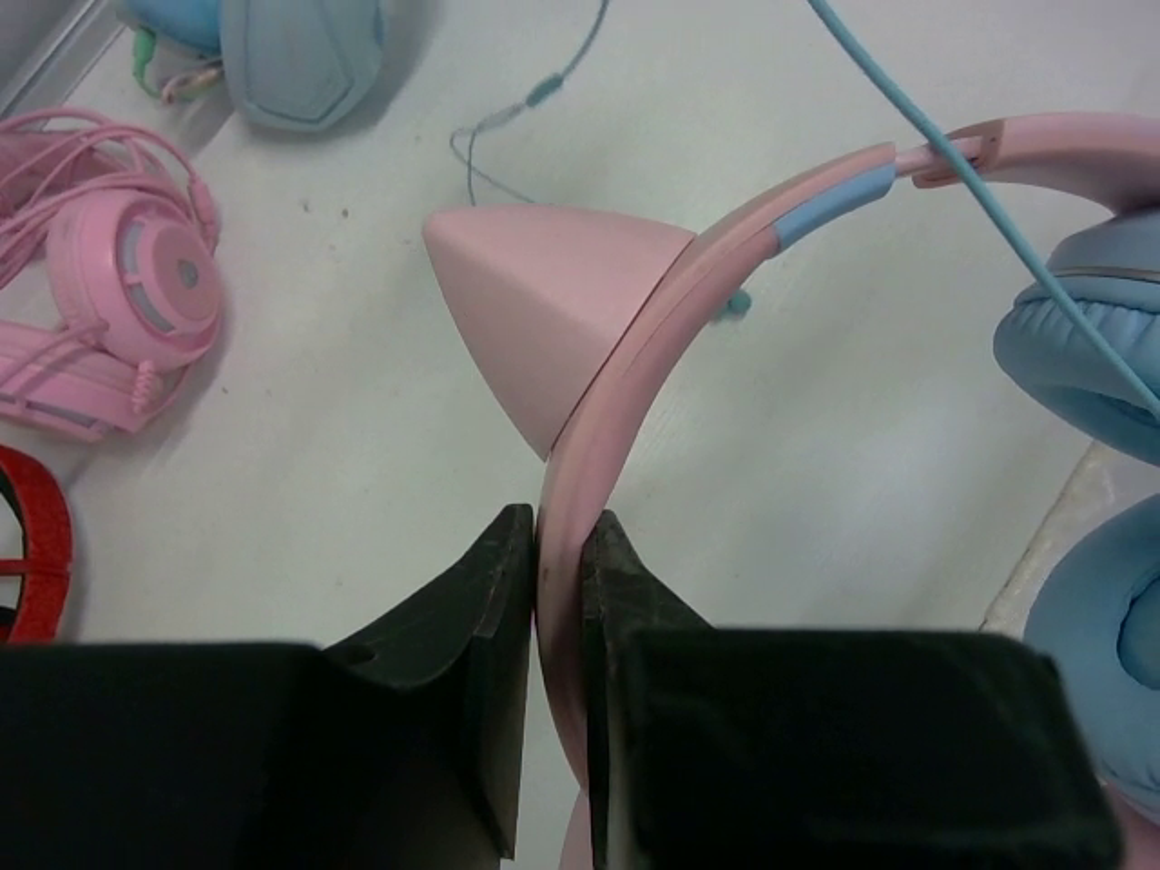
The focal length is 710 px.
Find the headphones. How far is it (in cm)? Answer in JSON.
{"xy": [127, 236], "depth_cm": 37.4}
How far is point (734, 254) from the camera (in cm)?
12.0
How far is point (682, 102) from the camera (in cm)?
47.8
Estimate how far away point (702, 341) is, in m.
0.460
